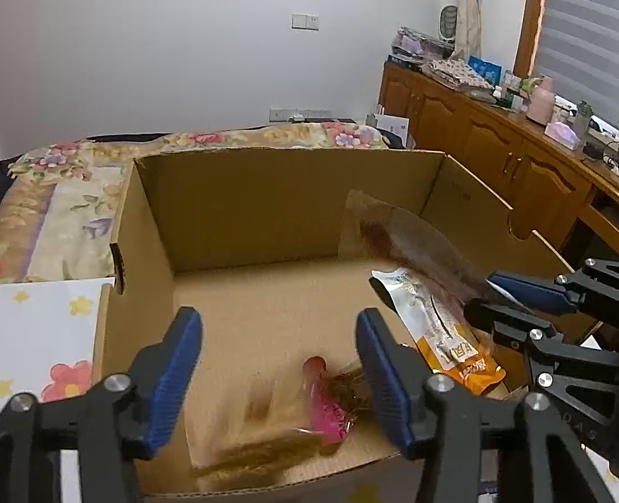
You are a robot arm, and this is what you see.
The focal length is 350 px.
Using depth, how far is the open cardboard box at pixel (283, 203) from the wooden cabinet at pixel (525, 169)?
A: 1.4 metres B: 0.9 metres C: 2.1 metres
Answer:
A
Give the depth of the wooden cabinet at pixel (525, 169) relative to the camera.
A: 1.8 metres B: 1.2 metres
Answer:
B
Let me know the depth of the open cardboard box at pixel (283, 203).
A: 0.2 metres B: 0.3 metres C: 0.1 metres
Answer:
B
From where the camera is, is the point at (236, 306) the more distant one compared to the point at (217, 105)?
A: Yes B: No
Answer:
B
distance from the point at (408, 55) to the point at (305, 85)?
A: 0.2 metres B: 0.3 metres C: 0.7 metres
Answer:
C
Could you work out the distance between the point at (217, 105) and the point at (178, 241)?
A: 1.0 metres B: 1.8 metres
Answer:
B
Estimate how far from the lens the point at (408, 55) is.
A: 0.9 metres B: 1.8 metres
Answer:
B
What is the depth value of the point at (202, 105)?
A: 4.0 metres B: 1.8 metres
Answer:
B
